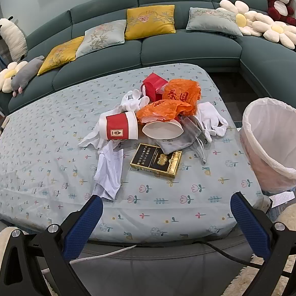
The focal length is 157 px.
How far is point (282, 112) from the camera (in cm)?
36.6
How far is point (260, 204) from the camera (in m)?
0.278
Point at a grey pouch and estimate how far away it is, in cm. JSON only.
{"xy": [177, 142], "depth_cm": 33.0}
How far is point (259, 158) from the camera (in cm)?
27.7
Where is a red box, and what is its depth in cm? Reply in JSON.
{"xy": [153, 84], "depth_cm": 41.3}
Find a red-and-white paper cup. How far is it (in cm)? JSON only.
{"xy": [119, 129], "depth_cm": 32.5}
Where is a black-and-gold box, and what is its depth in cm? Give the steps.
Pixel: (156, 159)
Edge pixels: (134, 154), (178, 165)
Apparent size = √((178 − 134)² + (165 − 154)²) = 45 px
Actual size ≈ 9.3 cm
Distance = focal length × actual size ÷ apparent size = 157 × 9.3 ÷ 45 = 32.4 cm
